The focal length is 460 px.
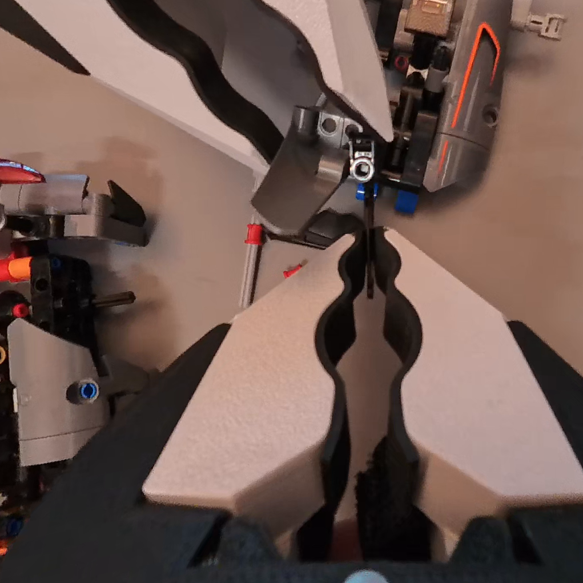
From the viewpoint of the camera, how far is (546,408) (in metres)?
0.07

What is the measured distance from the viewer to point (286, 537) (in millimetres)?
83

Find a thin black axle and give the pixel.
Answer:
[370,256]

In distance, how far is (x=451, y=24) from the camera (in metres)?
0.15

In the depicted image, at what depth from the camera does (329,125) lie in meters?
0.14

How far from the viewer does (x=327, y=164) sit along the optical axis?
0.429ft

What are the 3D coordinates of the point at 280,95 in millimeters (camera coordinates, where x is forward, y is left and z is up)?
(202, 2, 86)

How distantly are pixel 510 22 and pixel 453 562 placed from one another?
0.18 metres

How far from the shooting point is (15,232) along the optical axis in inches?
7.67

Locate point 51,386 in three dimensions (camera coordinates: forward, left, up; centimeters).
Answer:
(16.2, 7.3, -2.9)

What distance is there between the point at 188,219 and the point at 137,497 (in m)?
0.15

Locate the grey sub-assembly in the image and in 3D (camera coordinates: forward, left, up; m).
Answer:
(467, 66), at (0.150, -0.063, 0.079)

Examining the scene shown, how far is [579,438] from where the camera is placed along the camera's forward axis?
0.06m

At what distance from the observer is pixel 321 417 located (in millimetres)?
75
